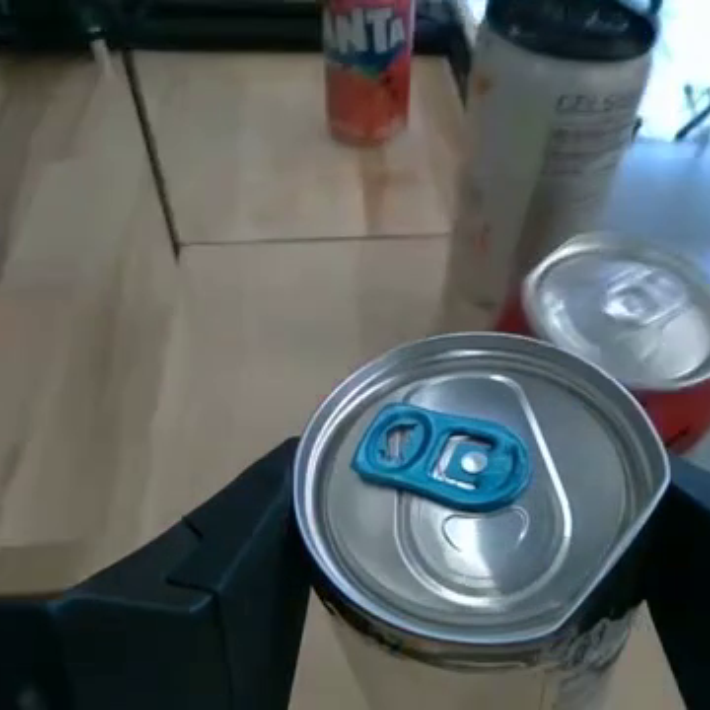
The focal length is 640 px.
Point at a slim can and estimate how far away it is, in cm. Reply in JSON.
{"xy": [561, 58], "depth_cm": 18.6}
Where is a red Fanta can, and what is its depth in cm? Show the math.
Pixel: (359, 56)
Endpoints: (326, 71), (409, 71)
Size in the image = 409 − 326 = 83 px
True size ≈ 6.0 cm
Depth = focal length × true size ÷ size in the image = 640 × 6.0 ÷ 83 = 46.3 cm
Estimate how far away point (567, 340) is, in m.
0.16
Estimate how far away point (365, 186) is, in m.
0.47
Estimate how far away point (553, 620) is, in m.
0.08
